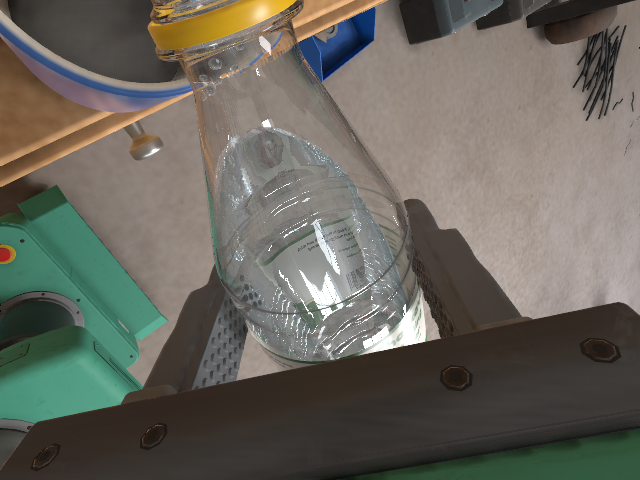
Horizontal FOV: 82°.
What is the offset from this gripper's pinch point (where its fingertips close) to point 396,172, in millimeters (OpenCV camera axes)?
(368, -328, 1629)

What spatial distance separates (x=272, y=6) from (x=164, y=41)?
0.02 metres

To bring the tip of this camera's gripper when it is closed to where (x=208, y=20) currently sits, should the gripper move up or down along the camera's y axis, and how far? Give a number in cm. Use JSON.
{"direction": "up", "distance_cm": 4.0}

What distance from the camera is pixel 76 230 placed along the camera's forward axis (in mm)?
1025

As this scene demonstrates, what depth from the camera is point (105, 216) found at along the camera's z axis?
1.17 metres

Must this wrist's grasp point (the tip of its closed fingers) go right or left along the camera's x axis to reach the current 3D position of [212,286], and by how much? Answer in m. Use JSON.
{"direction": "left", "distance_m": 0.038}

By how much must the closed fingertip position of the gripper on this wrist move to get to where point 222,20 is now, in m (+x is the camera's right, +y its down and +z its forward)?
(-0.019, -0.040, -0.088)

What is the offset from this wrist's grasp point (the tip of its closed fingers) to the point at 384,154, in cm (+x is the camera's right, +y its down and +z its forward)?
(29.9, -40.0, 156.6)

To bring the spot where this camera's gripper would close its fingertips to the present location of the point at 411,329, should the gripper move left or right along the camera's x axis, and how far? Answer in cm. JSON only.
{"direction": "right", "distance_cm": 2.9}

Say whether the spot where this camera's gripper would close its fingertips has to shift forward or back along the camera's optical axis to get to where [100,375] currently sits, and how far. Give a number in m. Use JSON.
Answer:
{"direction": "forward", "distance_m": 0.371}

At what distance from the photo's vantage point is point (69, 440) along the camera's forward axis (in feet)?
0.22

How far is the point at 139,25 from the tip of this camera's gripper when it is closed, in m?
0.14

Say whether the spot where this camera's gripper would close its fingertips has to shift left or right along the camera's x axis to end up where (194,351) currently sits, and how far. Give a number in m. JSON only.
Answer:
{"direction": "left", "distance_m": 0.035}

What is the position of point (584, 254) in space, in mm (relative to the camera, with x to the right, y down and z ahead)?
(2215, 121, 3087)

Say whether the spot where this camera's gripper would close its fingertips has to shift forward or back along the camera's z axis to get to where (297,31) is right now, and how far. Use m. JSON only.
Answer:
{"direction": "forward", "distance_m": 0.092}

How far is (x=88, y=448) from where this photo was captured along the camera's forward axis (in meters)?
0.06

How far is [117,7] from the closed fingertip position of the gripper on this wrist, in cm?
14.4

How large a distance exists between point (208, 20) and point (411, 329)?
10.2 cm

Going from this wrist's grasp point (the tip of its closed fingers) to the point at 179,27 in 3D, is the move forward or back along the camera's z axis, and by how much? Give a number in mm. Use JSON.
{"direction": "back", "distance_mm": 87}
